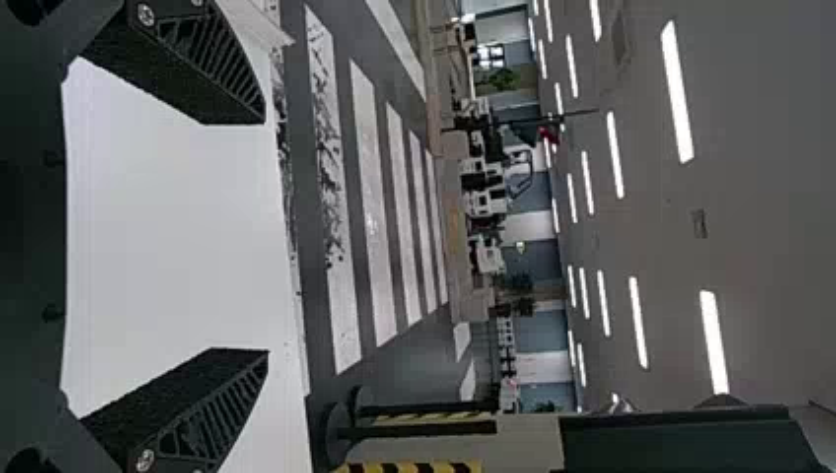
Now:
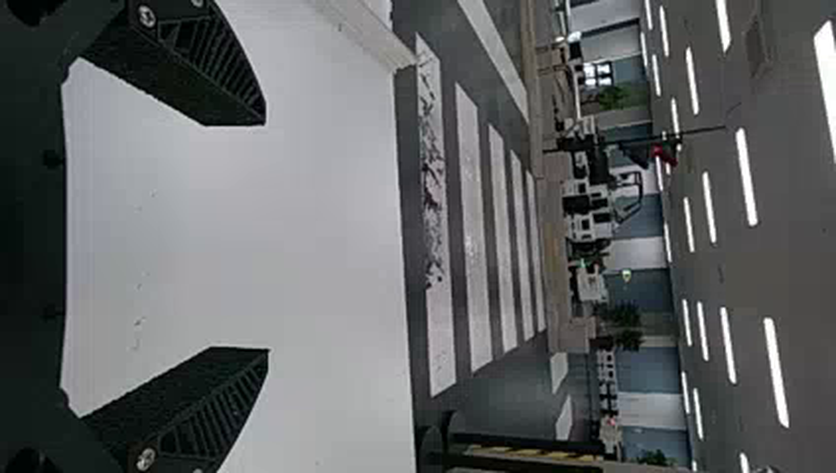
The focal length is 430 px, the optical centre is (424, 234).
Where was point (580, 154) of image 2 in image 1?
[476, 133]
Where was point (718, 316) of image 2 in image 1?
[596, 279]
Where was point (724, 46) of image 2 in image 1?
[596, 36]
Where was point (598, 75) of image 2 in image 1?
[491, 57]
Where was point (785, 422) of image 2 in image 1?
[645, 365]
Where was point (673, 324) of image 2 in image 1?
[561, 289]
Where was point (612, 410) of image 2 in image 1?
[511, 371]
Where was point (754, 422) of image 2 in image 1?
[623, 367]
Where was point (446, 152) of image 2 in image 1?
[342, 131]
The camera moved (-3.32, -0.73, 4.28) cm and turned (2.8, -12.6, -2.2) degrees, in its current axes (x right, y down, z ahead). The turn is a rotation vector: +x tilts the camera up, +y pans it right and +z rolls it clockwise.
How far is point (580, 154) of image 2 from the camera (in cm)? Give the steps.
In image 1: (476, 133)
Lens distortion: small
Corrected for the turn = (476, 133) rotated by (-2.8, 12.6, 2.2) degrees = (579, 154)
Shift in x = 579 - 580 = -1 px, too small to triangulate
Depth by eye ≈ 879.5 cm
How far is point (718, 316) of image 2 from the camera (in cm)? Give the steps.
In image 1: (596, 279)
Lens distortion: small
Corrected for the turn = (596, 279) rotated by (-2.8, 12.6, 2.2) degrees = (718, 317)
Shift in y = 317 - 316 = 1 px, too small to triangulate
Depth by eye ≈ 781.6 cm
